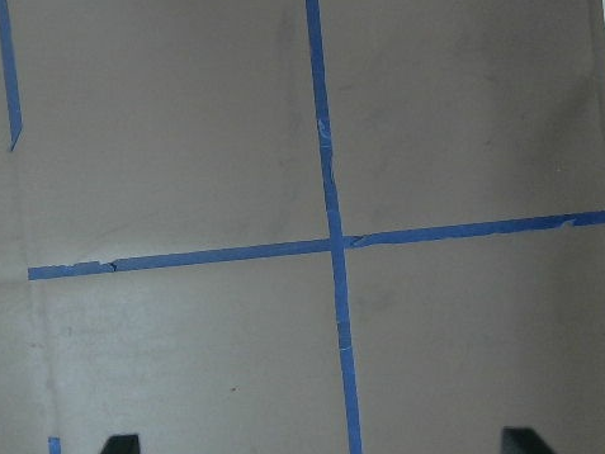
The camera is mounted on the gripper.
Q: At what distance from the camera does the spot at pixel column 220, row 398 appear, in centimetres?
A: It's roughly 47.7 centimetres from the lens.
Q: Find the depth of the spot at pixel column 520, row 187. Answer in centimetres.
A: Maybe 46.8 centimetres.
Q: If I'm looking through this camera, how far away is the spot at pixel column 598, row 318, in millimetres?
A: 474 millimetres or so.
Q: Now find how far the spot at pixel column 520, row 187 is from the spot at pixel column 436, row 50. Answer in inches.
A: approx 4.9 inches
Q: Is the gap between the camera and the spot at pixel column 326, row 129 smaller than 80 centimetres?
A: yes
